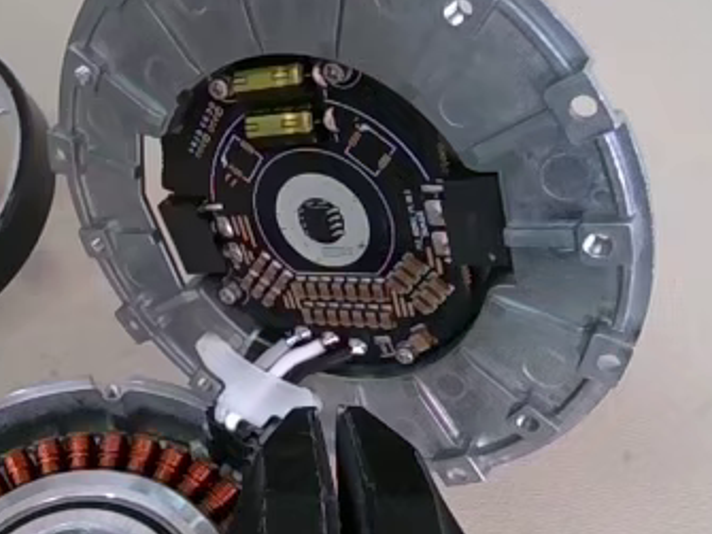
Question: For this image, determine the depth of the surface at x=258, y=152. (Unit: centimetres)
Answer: 12.1 cm, roughly.

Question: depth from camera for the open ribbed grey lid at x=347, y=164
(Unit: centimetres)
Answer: I'd estimate 11.7 cm.

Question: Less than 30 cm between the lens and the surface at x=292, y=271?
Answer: yep

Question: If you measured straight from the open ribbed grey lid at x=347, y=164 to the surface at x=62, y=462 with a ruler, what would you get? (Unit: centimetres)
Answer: Around 8.2 cm.

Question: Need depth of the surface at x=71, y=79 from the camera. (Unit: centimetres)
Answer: I'd estimate 12.2 cm.

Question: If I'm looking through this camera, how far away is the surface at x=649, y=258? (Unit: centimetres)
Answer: The depth is 10.1 cm.

